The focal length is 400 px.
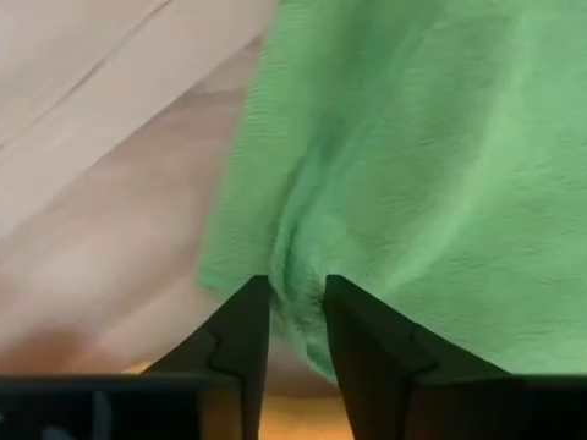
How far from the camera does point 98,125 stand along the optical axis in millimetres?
138

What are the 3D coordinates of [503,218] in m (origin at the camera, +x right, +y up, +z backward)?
(0.074, 0.001, -0.146)

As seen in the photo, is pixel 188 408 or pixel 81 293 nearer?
pixel 188 408

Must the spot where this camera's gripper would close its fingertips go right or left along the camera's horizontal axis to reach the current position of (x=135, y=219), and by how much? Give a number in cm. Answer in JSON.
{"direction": "left", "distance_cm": 6.0}

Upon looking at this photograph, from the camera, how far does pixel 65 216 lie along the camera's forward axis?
0.449ft

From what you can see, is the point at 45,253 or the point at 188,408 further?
the point at 45,253

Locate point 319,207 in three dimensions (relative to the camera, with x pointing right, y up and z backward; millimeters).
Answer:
(9, 4, -136)

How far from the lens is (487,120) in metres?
0.137

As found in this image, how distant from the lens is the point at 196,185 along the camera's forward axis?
142mm

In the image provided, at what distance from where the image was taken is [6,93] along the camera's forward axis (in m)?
0.134

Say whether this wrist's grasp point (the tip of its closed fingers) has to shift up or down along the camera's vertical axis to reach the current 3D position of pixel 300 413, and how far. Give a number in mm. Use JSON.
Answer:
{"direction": "down", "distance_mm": 44}

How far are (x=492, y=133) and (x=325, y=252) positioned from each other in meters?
0.069

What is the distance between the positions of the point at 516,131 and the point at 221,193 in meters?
0.105

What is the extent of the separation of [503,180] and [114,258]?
0.140m

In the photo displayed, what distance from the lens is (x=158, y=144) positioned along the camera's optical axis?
14.1cm

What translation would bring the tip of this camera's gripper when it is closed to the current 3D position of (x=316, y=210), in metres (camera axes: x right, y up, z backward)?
(0.005, 0.022, -0.026)

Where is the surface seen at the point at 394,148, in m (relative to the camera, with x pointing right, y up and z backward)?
(0.034, 0.024, -0.137)

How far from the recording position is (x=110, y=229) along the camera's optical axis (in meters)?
0.138

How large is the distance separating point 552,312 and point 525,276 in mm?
17

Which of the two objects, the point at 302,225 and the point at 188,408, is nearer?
the point at 188,408

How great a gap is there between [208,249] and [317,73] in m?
0.071

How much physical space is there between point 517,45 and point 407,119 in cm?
4.4

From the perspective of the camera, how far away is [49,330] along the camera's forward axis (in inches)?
5.35

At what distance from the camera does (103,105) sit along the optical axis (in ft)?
0.453

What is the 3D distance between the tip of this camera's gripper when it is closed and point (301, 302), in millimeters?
23
